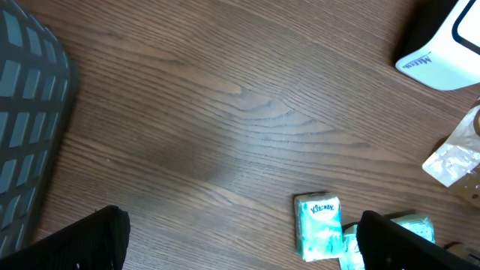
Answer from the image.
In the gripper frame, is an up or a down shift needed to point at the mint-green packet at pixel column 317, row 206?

down

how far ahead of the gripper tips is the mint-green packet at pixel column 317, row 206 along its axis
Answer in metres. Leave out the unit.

0.150

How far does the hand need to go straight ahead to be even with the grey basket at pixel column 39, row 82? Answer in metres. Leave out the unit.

0.113

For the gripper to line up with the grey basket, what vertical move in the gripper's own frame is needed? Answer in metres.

up by 0.028

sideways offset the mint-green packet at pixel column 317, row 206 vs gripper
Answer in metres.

right by 0.091

